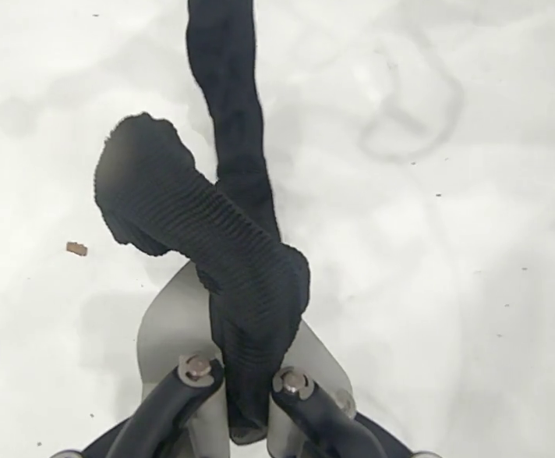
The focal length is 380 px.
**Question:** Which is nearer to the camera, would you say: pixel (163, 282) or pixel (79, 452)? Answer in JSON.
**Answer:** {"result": "pixel (79, 452)"}

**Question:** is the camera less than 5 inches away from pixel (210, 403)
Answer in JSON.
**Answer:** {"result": true}

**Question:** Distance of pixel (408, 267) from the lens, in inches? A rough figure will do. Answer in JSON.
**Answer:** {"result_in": 8}

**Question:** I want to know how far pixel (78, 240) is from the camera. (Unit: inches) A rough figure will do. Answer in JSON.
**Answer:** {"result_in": 7}

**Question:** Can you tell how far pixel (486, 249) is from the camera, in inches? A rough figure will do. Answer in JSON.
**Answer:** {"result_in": 8}

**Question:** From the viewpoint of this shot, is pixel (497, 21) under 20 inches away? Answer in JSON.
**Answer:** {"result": true}

